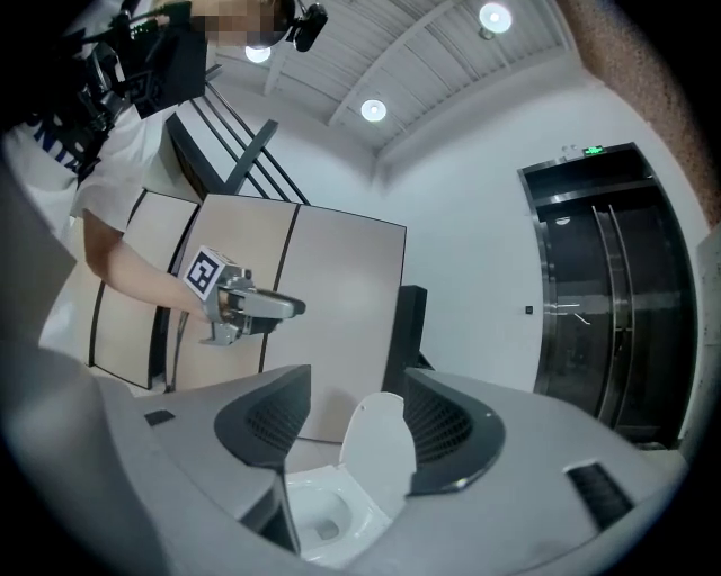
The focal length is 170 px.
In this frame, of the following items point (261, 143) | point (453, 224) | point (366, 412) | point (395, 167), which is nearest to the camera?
point (366, 412)

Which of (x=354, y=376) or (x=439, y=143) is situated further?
(x=439, y=143)

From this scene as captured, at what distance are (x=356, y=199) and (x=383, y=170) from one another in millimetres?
1549

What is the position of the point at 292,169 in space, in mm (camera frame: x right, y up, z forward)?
(-1326, 2470, 3073)

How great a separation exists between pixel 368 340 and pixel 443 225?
93.69 inches

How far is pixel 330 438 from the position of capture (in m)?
1.019

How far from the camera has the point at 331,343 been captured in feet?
3.695

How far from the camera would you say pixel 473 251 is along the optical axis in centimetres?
205.3

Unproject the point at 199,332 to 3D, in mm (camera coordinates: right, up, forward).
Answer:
(-1160, -352, 986)

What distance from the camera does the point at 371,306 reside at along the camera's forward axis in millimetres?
1199

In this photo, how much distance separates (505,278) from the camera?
164.7 centimetres

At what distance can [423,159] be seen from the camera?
3.208 metres

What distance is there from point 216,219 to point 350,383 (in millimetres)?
1641

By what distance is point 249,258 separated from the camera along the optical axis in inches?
44.06

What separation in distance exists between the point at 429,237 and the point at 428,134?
2993mm

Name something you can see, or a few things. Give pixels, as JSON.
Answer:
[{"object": "upright lid", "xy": [376, 449]}, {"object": "bowl", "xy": [321, 519]}]

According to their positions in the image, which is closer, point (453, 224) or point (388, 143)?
point (453, 224)

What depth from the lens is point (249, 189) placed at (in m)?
2.062
